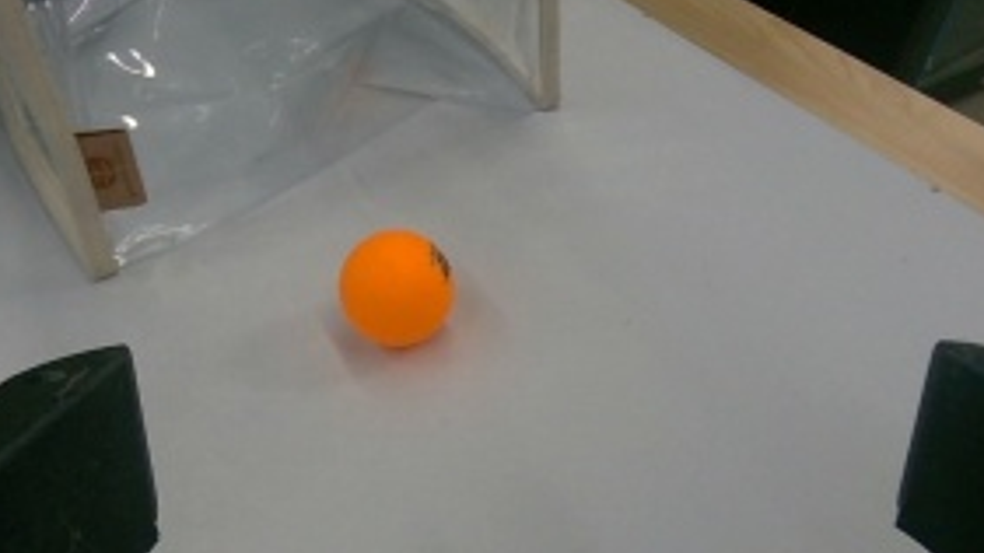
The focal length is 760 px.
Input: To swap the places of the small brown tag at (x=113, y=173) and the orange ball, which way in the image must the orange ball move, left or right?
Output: Left.
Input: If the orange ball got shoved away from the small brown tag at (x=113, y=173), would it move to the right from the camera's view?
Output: Yes.
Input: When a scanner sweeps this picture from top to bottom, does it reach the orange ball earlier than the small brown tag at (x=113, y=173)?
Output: No.
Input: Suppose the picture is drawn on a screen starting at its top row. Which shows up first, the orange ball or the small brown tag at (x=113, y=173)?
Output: The small brown tag.
